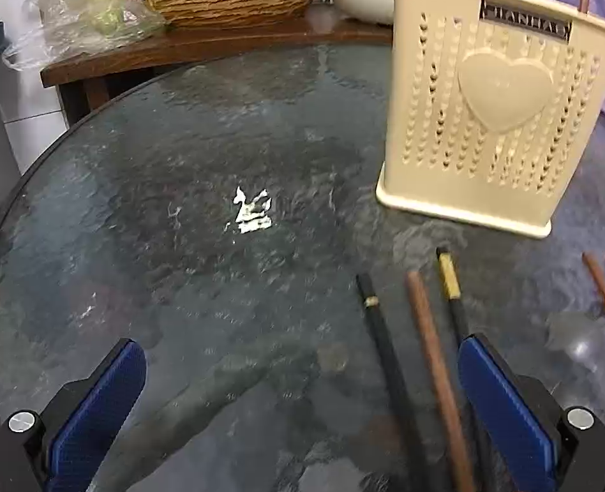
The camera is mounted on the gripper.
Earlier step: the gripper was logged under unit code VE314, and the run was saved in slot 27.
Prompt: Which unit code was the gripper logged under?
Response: The gripper was logged under unit code VE314.

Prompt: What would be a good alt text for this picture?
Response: A robot gripper with blue pads hovers over slim sticks lying beside a cream holder on a dark table.

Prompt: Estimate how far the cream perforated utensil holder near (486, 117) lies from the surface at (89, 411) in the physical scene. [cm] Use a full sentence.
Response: The distance of the surface at (89, 411) from the cream perforated utensil holder near (486, 117) is about 23.1cm.

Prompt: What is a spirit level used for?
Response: A spirit level is used to check whether a surface is perfectly horizontal or vertical.

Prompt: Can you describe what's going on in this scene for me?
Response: A dark, glossy tabletop with a curved edge holds a cream perforated holder with a raised heart on its front, and several slim black and brown sticks lie nearby. Two blue-padded gripper fingers reach in from the bottom corners. Behind the table, a wooden surface holds a woven basket and a crumpled clear plastic bag.

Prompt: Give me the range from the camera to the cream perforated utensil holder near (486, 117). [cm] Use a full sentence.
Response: The camera is separated from the cream perforated utensil holder near (486, 117) by 20.2cm.

